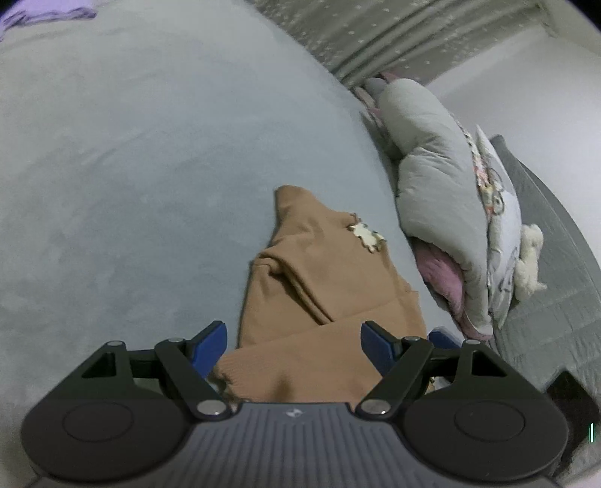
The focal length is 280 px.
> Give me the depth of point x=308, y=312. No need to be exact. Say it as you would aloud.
twenty-five centimetres
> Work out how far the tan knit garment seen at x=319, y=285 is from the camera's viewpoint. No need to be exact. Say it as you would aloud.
twenty-seven centimetres
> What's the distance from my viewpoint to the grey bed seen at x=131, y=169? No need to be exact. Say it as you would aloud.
eighteen centimetres
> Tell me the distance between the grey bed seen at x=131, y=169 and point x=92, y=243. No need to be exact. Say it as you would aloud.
seven centimetres
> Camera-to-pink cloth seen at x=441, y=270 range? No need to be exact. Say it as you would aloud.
fifty-nine centimetres
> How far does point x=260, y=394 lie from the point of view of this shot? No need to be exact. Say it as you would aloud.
seventeen centimetres
